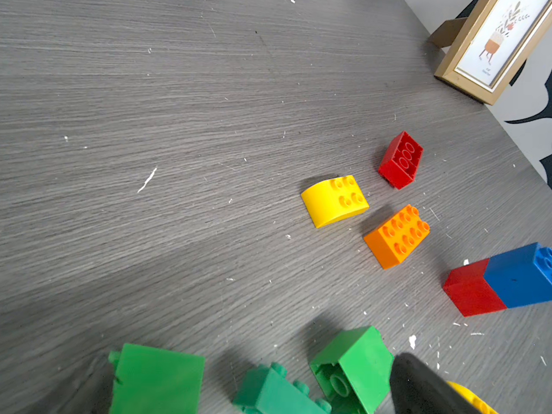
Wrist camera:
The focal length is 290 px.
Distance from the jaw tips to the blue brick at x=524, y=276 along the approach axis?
About 122 millimeters along the axis.
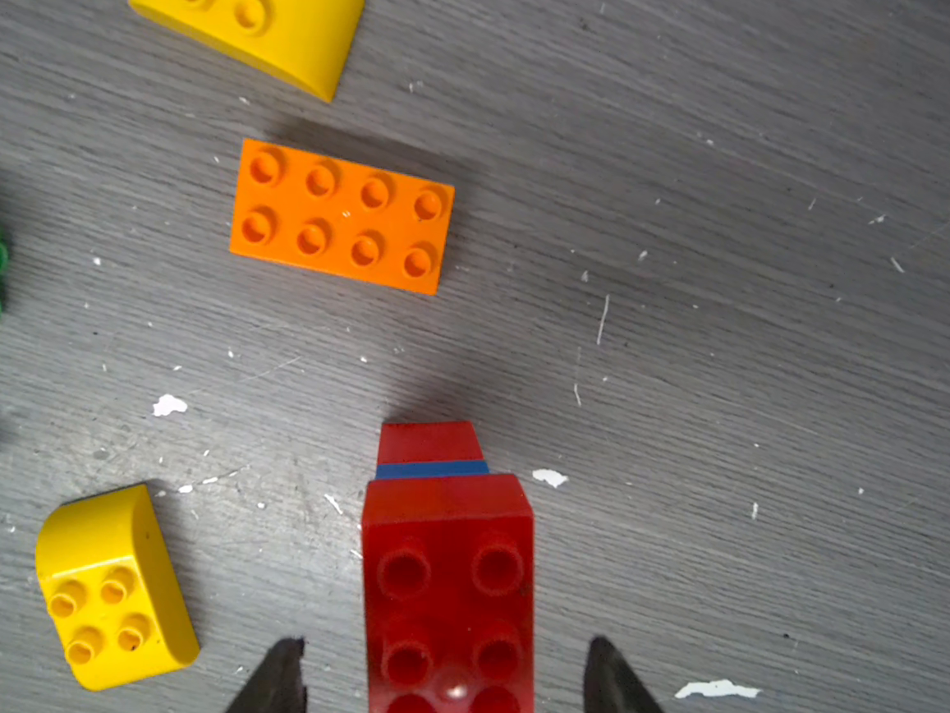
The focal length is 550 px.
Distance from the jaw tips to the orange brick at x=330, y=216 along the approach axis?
About 97 millimeters along the axis.
